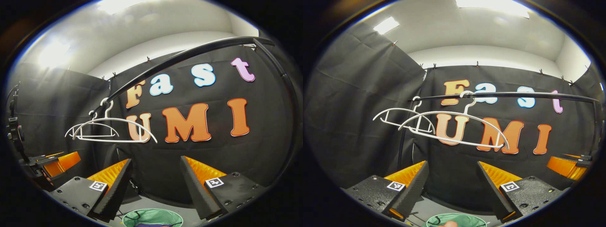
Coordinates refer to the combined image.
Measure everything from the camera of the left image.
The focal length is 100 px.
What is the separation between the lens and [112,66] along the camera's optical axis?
1.949 metres

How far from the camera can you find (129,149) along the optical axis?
3.635 ft

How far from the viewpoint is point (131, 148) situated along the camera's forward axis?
3.550ft

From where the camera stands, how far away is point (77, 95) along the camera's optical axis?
962 millimetres

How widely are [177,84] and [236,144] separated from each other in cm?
76.9

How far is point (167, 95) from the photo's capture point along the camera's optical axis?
88.2 centimetres

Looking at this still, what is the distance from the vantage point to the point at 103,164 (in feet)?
3.311

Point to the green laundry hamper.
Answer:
(152, 218)

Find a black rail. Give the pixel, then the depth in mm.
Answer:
(178, 58), 182 mm

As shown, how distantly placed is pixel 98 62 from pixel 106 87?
1.555 metres

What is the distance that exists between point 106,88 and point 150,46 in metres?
1.215

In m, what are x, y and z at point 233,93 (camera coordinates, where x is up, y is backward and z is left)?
(0.178, -0.580, -0.639)

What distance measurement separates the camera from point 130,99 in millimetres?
1121

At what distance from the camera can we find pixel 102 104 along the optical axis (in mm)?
423

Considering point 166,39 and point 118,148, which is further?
point 166,39

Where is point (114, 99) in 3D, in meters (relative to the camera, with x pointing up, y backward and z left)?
(0.210, -1.280, 0.492)

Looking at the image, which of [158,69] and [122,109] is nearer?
[158,69]

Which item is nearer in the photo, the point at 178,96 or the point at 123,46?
the point at 178,96

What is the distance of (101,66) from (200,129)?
278.2 centimetres
